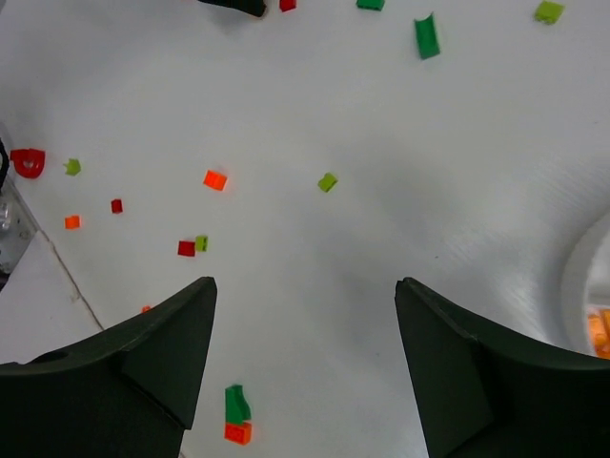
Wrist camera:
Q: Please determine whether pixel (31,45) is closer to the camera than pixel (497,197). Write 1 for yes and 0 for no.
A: 0
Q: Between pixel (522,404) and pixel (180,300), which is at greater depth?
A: pixel (180,300)
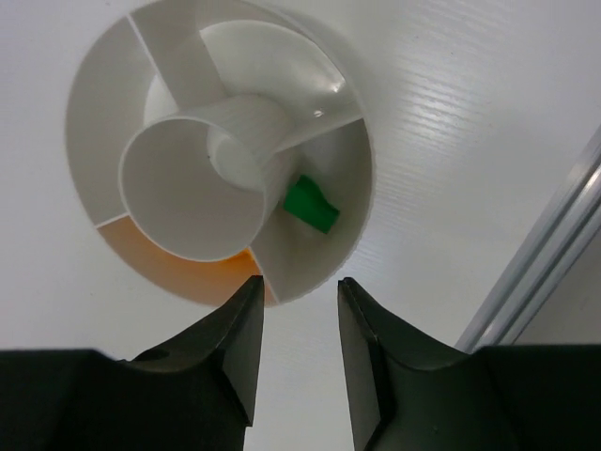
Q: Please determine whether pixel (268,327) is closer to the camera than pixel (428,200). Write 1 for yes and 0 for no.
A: 0
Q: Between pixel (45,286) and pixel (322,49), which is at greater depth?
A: pixel (45,286)
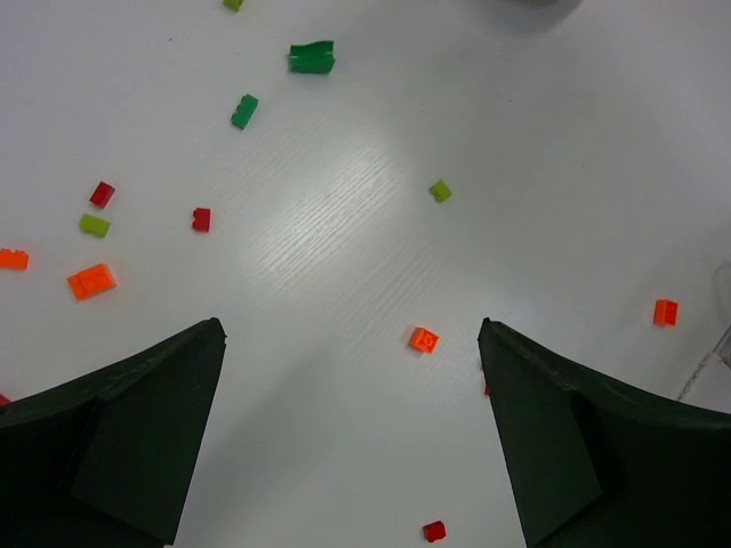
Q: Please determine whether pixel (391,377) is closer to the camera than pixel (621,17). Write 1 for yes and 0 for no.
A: 1
